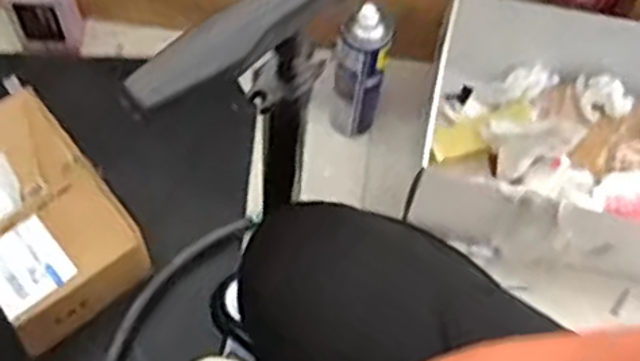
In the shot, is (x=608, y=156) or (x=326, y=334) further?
(x=608, y=156)

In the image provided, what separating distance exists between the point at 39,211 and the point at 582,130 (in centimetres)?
73.0

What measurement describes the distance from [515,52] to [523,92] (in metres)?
0.062

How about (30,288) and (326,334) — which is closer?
(326,334)

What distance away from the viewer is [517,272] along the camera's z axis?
110.7 centimetres

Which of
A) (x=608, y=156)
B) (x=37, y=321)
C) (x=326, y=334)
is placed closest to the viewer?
(x=326, y=334)

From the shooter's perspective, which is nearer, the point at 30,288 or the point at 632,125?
the point at 30,288

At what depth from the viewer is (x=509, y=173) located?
1107 millimetres

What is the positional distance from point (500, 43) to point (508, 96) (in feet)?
0.279

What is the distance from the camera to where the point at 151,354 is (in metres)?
1.062

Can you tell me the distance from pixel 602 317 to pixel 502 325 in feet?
2.045

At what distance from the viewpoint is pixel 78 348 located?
992 mm

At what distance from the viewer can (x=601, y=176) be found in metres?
1.141

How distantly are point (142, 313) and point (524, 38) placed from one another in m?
0.636

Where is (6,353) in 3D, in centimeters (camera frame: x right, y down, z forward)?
(-31.5, 17.4, 80.2)

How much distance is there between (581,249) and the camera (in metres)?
1.006

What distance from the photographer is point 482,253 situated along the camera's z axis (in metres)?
1.100

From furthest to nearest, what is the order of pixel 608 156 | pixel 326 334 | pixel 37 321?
pixel 608 156 → pixel 37 321 → pixel 326 334

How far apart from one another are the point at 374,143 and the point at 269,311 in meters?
0.654

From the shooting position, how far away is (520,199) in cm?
99.4

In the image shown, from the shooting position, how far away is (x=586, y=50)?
3.851 feet

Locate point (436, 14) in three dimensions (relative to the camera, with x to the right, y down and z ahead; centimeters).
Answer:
(16.7, -23.9, 123.9)

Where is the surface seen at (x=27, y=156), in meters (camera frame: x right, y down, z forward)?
(-0.372, -0.030, 1.033)
